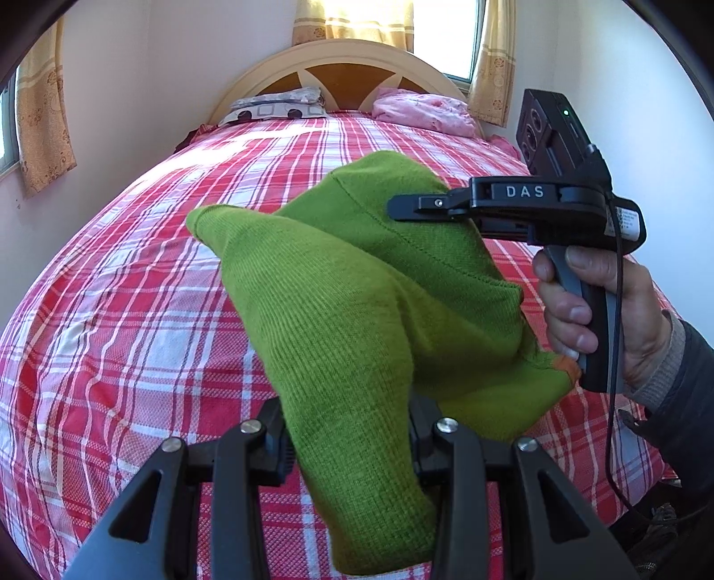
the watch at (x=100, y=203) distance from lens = Not in view
bed (x, y) = (x=133, y=312)
